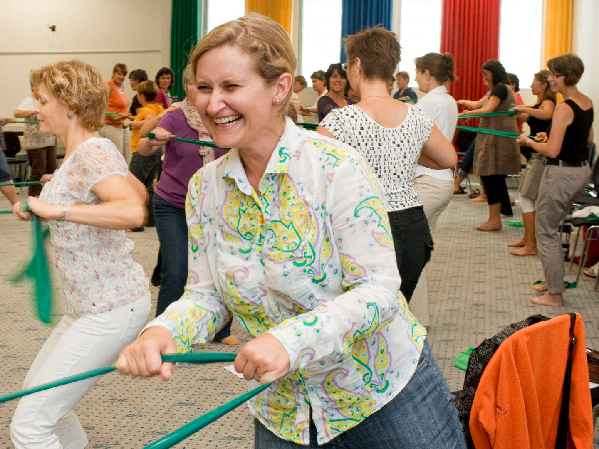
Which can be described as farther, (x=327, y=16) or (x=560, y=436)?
(x=327, y=16)

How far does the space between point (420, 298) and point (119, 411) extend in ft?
6.23

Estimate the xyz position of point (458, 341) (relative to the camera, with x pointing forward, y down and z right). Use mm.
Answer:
(4086, 703, 954)

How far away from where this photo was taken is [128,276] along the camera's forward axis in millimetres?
2151

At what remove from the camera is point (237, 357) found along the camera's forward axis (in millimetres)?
1045

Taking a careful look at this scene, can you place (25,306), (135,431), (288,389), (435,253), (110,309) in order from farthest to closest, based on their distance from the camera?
(435,253)
(25,306)
(135,431)
(110,309)
(288,389)

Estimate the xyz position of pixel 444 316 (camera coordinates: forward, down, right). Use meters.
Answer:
(4.60, 0.63, 0.98)

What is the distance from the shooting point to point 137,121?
598 centimetres

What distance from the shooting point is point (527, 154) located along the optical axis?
28.1 feet

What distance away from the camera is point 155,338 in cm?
114

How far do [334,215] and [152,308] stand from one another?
3.65m

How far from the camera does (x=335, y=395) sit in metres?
1.28

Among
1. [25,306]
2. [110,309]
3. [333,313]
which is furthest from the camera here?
[25,306]

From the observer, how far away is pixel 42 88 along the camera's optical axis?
87.7 inches

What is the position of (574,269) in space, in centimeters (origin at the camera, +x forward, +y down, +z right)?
(596, 39, 240)

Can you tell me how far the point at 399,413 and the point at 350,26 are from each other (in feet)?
37.3

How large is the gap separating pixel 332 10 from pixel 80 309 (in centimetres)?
1113

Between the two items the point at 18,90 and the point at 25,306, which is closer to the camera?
the point at 25,306

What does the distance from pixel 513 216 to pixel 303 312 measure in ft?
25.9

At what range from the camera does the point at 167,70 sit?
7.55 meters

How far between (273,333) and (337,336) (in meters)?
0.11

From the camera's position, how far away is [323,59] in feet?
40.9

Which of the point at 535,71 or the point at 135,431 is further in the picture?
the point at 535,71
